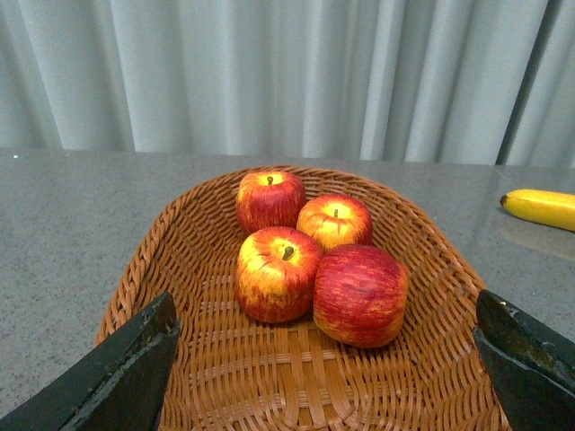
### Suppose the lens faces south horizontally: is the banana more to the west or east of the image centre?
west

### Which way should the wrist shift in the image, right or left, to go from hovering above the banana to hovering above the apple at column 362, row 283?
left

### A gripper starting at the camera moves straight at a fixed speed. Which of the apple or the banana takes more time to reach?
the banana

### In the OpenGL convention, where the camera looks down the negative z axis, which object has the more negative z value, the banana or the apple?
the banana

